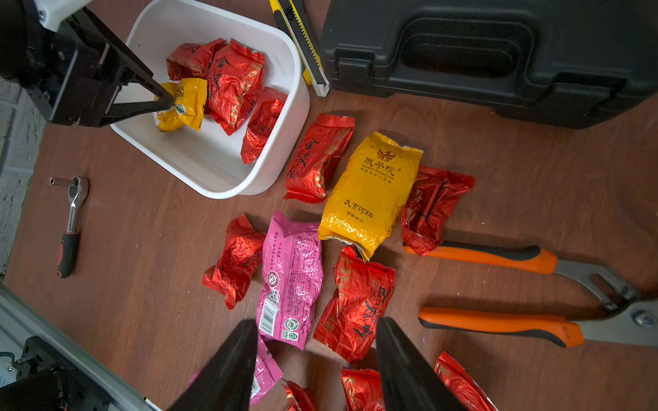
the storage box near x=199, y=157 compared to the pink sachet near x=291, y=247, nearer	The pink sachet.
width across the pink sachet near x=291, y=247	6 cm.
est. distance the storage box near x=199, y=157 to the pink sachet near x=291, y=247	18 cm.
